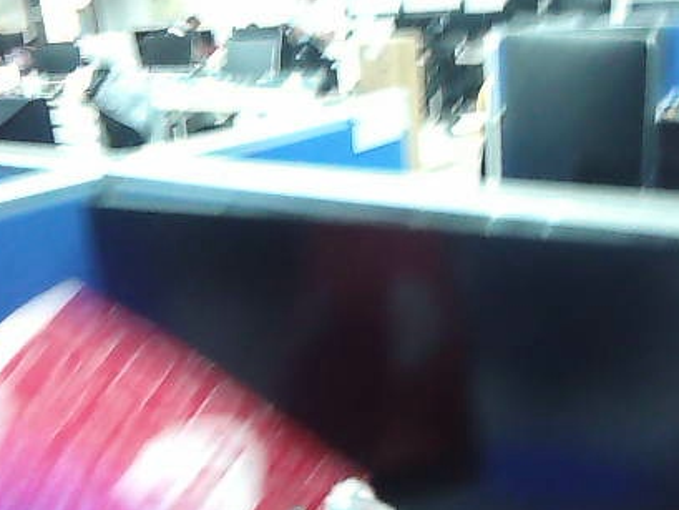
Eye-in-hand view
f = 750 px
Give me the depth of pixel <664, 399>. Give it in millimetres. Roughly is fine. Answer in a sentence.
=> Its depth is about 411 millimeters.
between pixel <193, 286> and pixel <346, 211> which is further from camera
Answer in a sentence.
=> My answer is pixel <193, 286>.
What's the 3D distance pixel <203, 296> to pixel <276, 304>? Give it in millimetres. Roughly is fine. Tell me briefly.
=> About 66 millimeters, straight-line.
